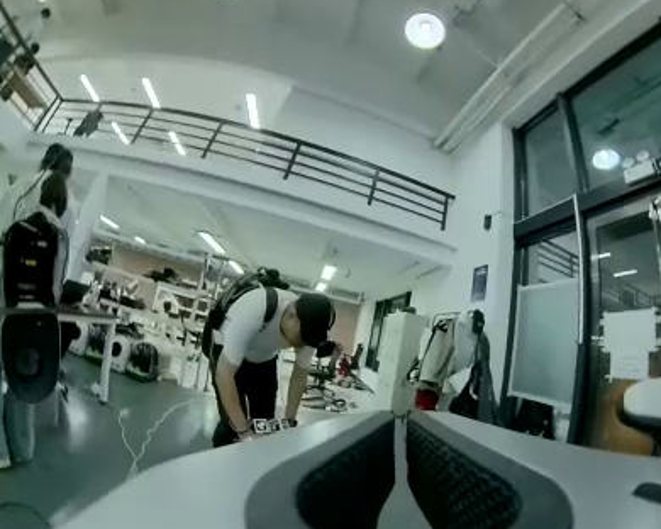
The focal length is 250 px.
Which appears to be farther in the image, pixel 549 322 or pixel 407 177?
pixel 407 177

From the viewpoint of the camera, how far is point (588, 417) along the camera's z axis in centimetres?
120.0

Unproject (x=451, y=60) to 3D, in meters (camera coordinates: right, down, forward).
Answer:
(1.689, -3.341, 3.236)

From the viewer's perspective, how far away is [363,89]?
13.915ft

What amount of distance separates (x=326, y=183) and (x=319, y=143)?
2.680ft

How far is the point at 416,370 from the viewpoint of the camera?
3.078 m

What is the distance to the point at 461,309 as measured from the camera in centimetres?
310.8

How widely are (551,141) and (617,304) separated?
8.043 ft

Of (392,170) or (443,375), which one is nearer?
(443,375)

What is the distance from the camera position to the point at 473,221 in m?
3.331

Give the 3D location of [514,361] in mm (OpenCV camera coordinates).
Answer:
(2058, 1125, 2299)

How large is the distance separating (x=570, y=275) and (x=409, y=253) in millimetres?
2210

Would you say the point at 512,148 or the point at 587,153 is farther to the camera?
the point at 512,148

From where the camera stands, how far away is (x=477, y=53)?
279.4 cm

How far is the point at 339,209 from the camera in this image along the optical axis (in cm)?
355.4

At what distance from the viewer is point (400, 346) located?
3784mm

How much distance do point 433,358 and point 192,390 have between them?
3143mm

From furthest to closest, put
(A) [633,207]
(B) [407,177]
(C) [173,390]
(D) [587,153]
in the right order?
(B) [407,177]
(C) [173,390]
(D) [587,153]
(A) [633,207]

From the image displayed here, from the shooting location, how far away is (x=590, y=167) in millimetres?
1801

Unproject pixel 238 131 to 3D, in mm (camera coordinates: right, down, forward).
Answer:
(-1566, -2139, 4078)

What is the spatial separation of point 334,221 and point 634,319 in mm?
3525

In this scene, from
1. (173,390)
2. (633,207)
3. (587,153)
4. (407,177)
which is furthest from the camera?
(407,177)

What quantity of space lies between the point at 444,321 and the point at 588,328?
5.359ft
